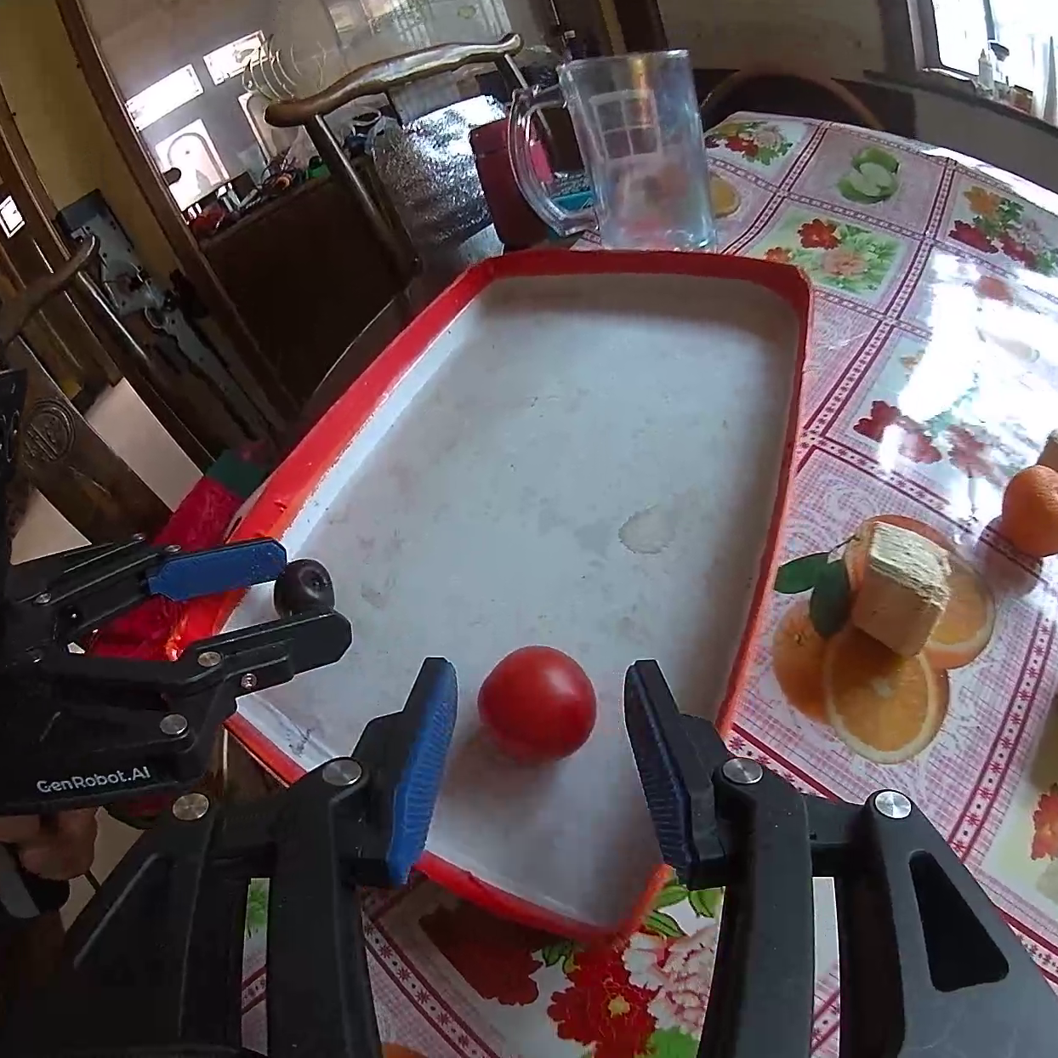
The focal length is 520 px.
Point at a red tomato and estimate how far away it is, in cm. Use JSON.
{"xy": [539, 706], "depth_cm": 13.3}
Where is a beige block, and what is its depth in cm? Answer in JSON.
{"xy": [903, 588], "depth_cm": 11.9}
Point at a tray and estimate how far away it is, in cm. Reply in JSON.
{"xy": [563, 461], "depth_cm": 21.8}
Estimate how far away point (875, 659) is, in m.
0.14
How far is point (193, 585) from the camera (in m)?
0.17
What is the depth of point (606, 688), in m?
0.16
